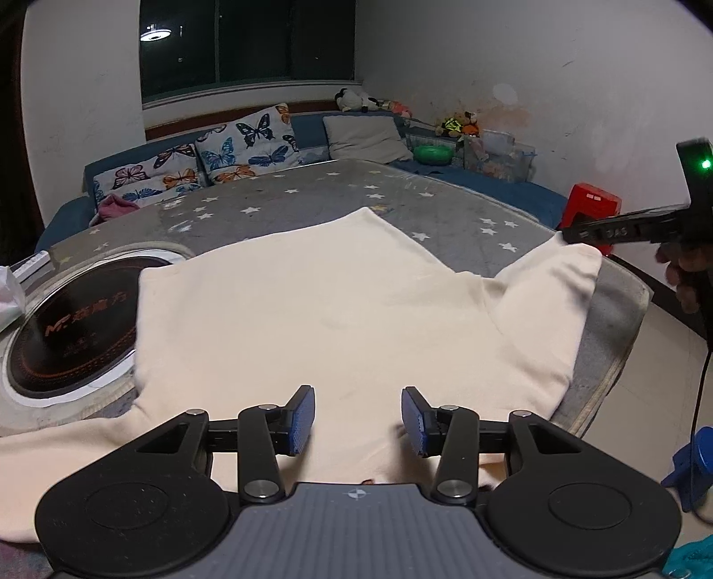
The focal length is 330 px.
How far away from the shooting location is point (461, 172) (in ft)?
6.262

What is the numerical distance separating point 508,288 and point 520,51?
228.4 centimetres

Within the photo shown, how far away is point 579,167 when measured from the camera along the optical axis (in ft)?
5.182

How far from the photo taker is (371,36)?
90.76 inches

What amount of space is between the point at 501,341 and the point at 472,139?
82.62 inches

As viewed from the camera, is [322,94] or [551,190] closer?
[551,190]

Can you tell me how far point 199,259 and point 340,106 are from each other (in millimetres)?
2394

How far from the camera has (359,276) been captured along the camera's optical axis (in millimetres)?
297

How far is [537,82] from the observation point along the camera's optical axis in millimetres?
1513

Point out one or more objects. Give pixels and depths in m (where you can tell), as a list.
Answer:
- grey star-patterned table cover (445, 214): 0.452 m
- round black cooktop (71, 329)
- cream sweatshirt (338, 311): 0.257 m

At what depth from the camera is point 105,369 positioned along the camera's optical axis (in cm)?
20.8

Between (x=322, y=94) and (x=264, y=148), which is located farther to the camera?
(x=322, y=94)

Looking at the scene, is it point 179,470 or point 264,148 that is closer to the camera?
point 179,470

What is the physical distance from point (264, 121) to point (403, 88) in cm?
141.3

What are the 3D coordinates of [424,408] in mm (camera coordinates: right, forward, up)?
(24, 114, -34)

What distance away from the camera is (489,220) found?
17.38 inches

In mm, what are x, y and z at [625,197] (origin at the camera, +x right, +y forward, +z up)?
(1586, 1406, 687)

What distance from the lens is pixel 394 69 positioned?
2.337 m
